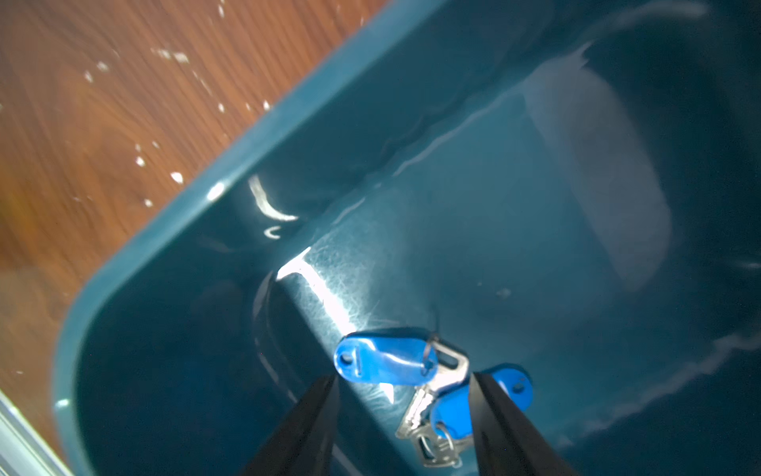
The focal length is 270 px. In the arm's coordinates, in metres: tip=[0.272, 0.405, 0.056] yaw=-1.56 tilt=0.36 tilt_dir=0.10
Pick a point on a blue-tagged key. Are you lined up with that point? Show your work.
Blue-tagged key: pixel (371, 359)
Spot straight below the gripper: (407, 354)
Gap right in the image ~ -0.016 m
Gap up in the image ~ -0.003 m
Image right, in the arm's axes = (cos(yaw), sin(yaw)) = (cos(-1.56), sin(-1.56)) = (0.011, -1.000)
Image up, in the arm's axes = (-sin(yaw), cos(yaw)) = (1.000, 0.011)
Move = gap right * image right + gap up * image up = -0.016 * (0.011, -1.000) + (-0.003) * (1.000, 0.011) = (-0.003, 0.016) m
Target = tip + move = (0.272, 0.405) + (-0.003, 0.016) = (0.269, 0.421) m
Length of the move = sqrt((-0.003)**2 + 0.016**2) = 0.016 m
Lined up (within 0.02 m)? 0.016 < 0.02, so yes
